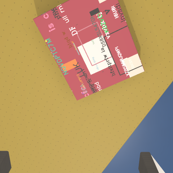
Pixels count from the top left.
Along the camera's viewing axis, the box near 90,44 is three hundred ten millimetres out.
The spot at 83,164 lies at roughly four hundred forty-four millimetres from the camera.
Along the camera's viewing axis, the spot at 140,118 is three hundred ninety-nine millimetres out.
